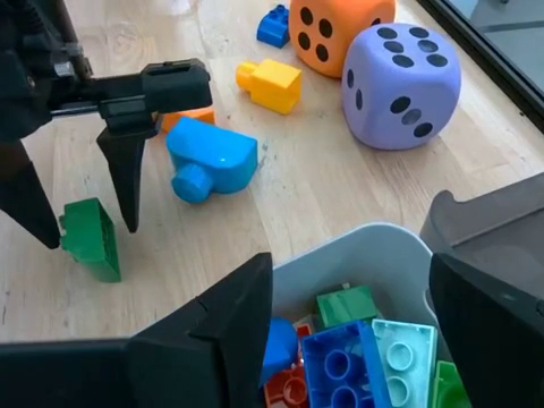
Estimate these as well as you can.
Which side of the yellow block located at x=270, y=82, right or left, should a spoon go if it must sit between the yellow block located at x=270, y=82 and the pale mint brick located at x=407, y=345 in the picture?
right
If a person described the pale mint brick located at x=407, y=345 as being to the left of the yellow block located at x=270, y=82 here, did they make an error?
yes
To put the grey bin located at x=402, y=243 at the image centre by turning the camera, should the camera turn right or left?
right
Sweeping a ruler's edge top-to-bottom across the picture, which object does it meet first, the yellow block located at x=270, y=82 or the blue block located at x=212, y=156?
the yellow block
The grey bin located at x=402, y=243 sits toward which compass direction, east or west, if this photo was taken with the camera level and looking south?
west
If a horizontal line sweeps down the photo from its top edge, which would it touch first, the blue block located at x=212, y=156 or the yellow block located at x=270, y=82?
the yellow block
